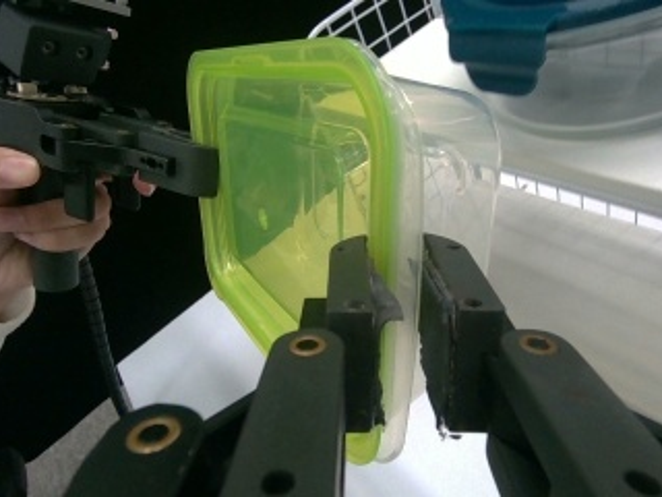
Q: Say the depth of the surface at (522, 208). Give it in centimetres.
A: 45.4 centimetres.
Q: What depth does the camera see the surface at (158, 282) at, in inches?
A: 52.2 inches.
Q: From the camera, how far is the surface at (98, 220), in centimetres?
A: 26.4 centimetres.
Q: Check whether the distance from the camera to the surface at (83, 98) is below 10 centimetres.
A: No.
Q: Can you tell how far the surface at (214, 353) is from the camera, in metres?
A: 0.514 metres.
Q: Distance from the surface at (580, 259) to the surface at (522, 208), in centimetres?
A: 9.1 centimetres.
